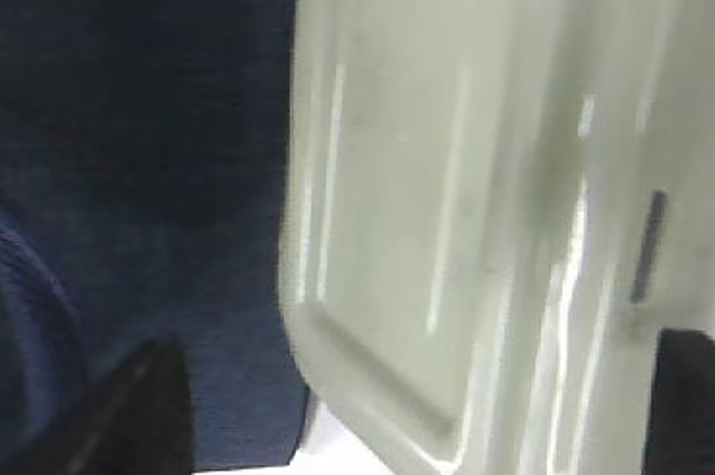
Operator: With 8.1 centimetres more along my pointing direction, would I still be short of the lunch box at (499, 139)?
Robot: no
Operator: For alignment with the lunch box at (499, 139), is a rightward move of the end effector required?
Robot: yes
